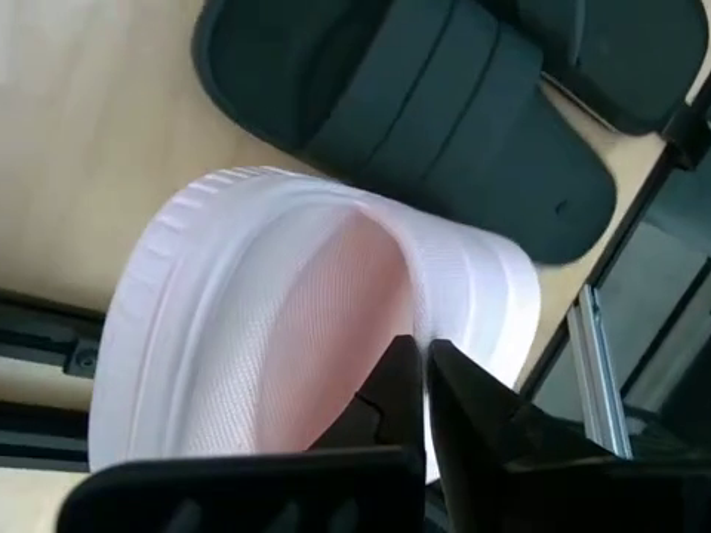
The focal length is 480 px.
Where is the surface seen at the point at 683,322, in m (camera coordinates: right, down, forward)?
(1.387, 0.235, 1.937)

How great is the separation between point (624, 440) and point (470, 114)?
0.239 m

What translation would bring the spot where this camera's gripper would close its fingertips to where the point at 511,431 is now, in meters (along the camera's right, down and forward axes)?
(0.005, 0.002, -0.046)

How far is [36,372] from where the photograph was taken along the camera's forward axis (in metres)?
0.221

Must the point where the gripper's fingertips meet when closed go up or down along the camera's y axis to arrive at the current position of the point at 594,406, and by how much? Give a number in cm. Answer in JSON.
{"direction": "down", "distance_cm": 7.4}

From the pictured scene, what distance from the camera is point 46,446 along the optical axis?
22.0 cm

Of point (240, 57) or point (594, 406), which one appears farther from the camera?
point (594, 406)

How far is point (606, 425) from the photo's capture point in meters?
0.299

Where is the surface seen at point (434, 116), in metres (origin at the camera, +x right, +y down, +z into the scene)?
(0.031, -0.060, 0.189)

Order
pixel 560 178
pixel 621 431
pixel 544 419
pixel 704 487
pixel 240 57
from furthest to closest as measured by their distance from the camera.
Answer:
pixel 621 431, pixel 560 178, pixel 240 57, pixel 544 419, pixel 704 487

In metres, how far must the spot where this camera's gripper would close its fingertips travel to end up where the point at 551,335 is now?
0.268

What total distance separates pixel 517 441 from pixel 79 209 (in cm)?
20.5

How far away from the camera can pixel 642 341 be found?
1.879m

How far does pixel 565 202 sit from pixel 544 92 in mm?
62

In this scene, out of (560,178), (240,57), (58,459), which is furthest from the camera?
(560,178)

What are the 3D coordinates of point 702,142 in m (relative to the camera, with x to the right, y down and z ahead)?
(0.242, -0.086, 0.320)

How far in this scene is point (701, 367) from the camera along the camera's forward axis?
2011mm

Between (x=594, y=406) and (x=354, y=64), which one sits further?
(x=594, y=406)

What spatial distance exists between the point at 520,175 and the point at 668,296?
1.967 meters

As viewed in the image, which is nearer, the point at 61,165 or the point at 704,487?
the point at 704,487

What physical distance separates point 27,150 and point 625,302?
6.321 ft

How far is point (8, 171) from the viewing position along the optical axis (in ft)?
0.631

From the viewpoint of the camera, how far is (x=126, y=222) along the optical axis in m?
0.215

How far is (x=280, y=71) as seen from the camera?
0.193 metres

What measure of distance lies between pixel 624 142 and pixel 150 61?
0.889 ft

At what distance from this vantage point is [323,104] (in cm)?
19.5

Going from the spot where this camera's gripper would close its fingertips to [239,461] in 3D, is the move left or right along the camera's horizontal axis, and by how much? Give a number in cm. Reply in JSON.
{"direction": "left", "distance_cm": 2.5}
